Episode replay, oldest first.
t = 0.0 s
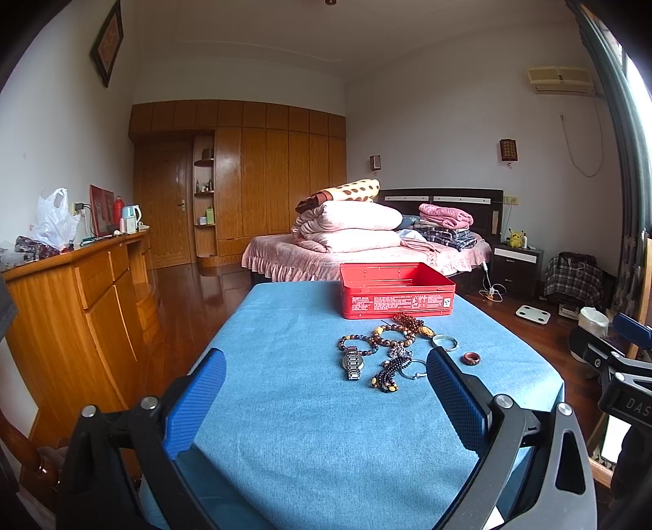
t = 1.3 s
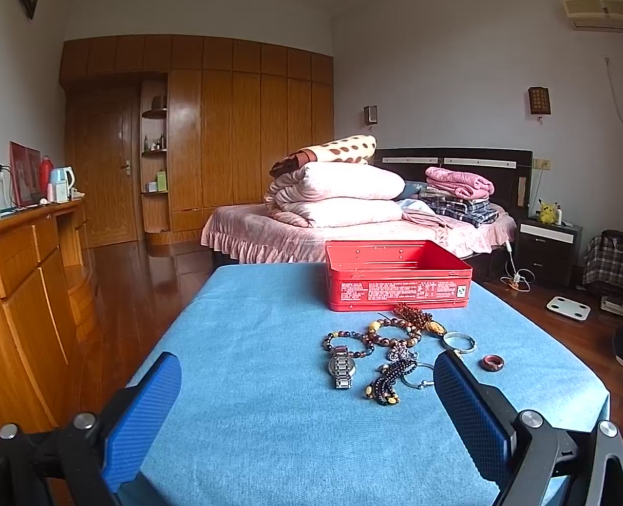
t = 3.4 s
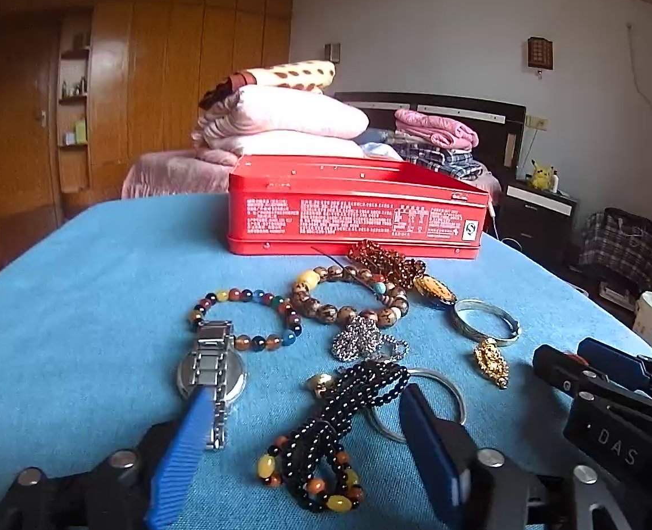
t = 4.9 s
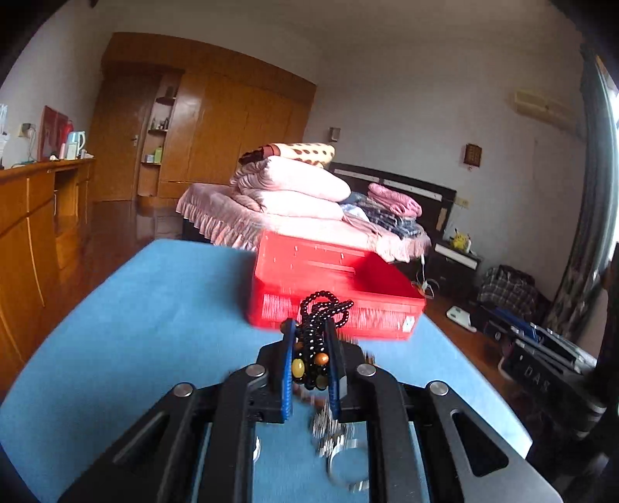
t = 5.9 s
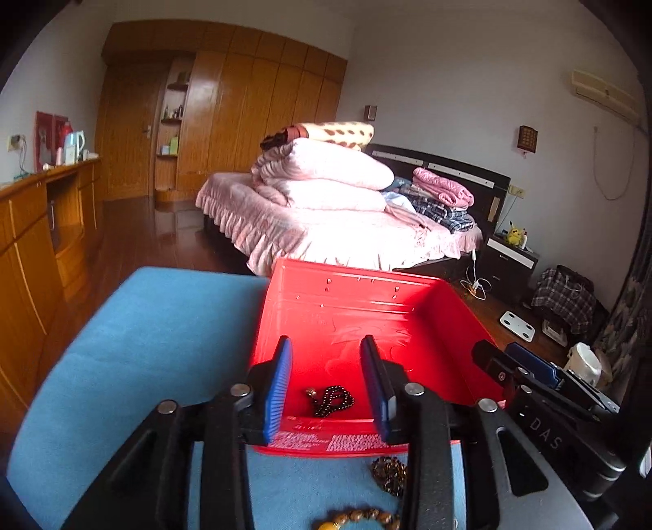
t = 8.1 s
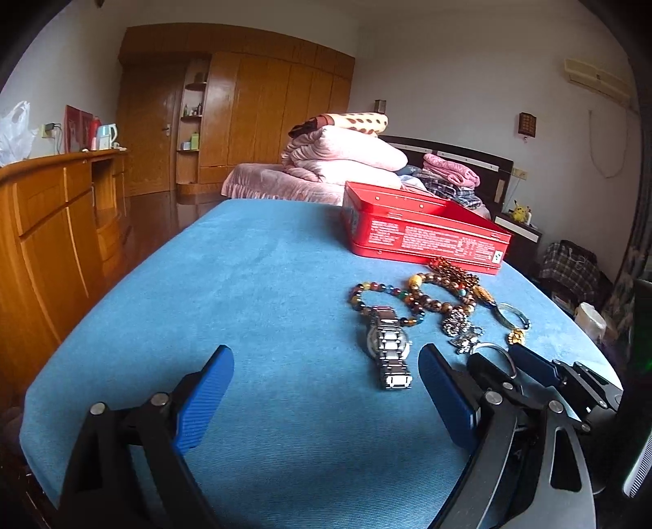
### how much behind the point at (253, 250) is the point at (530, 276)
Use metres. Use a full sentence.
The distance from the camera to the point at (530, 276) minus the distance to the point at (253, 250) comes out to 1.5 m.

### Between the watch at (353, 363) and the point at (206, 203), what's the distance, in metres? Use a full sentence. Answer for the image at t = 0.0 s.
The actual distance between the watch at (353, 363) and the point at (206, 203) is close to 3.7 m.

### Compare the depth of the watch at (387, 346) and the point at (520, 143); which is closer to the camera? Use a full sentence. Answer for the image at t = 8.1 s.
Looking at the watch at (387, 346) and the point at (520, 143), what sits nearer the lens is the watch at (387, 346).

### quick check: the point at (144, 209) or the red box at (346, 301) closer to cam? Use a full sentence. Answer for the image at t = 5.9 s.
Between the red box at (346, 301) and the point at (144, 209), the nearer to the camera turns out to be the red box at (346, 301).

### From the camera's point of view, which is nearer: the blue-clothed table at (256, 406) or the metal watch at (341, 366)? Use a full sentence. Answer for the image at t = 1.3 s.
From the camera's viewpoint, the closer of the blue-clothed table at (256, 406) and the metal watch at (341, 366) is the blue-clothed table.

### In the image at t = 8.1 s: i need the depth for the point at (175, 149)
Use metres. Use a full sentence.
The range from the camera to the point at (175, 149) is 2.8 m.

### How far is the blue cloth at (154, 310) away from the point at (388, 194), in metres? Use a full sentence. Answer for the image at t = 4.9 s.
From the blue cloth at (154, 310) to the point at (388, 194) it is 1.9 m.

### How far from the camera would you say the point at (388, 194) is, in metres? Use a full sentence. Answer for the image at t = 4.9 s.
In camera coordinates, the point at (388, 194) has a depth of 1.9 m.

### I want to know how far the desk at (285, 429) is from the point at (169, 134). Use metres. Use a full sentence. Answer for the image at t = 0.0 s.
The 3D distance between the desk at (285, 429) and the point at (169, 134) comes to 4.1 m.

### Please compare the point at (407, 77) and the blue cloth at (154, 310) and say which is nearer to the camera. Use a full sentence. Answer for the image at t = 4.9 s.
The nearer to the camera, of the point at (407, 77) and the blue cloth at (154, 310), is the blue cloth at (154, 310).

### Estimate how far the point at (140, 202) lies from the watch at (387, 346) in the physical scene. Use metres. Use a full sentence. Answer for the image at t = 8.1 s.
distance from the watch at (387, 346) to the point at (140, 202) is roughly 3.6 m

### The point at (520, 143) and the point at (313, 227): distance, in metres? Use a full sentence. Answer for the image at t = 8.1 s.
The straight-line distance between the point at (520, 143) and the point at (313, 227) is 2.7 m.

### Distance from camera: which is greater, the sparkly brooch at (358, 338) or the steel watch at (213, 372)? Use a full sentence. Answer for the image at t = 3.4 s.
Checking the sparkly brooch at (358, 338) against the steel watch at (213, 372), the farther from the camera turns out to be the sparkly brooch.

